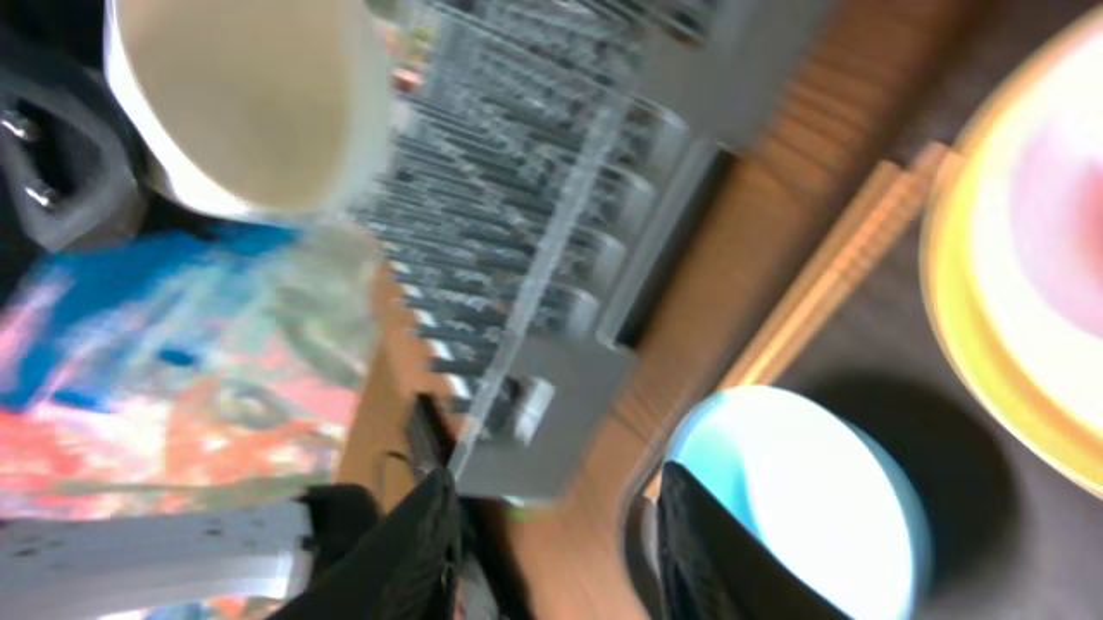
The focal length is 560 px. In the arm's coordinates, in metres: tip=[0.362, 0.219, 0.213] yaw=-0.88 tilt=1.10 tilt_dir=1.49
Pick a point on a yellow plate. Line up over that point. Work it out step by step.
Yellow plate: at (1021, 405)
Going straight down, the gripper lands at: (1009, 477)
Gap right in the picture ≈ 0.011 m
Gap up in the picture ≈ 0.026 m
Picture right, in the arm's axes = (cos(yaw), sin(yaw)) = (cos(-0.88), sin(-0.88)) = (0.637, -0.771)
Picture up, in the arm's axes = (-sin(yaw), cos(yaw)) = (0.771, 0.637)
Move = gap right × picture right + gap up × picture up = 0.011 × (0.637, -0.771) + 0.026 × (0.771, 0.637) = (0.027, 0.008) m
Target = tip + move = (0.362, 0.219) + (0.027, 0.008) = (0.389, 0.227) m
Length of the move = √(0.027² + 0.008²) = 0.028 m
Lined up before moving (within 0.02 m)? 0.028 ≥ 0.02, so no
